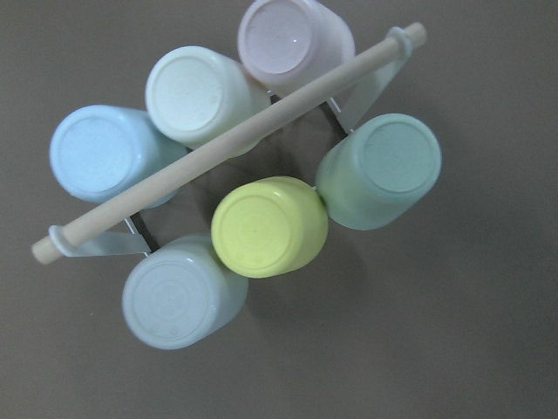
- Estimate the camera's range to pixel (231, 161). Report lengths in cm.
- Approx. 40.2 cm.
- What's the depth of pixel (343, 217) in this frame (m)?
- Approx. 0.296 m.
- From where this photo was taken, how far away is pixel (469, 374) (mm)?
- Approx. 393 mm.
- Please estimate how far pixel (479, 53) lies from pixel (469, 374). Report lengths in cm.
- Approx. 32.5 cm.
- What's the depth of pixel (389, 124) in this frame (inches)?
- Approx. 9.7 in.
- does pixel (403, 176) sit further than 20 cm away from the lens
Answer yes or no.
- Yes.
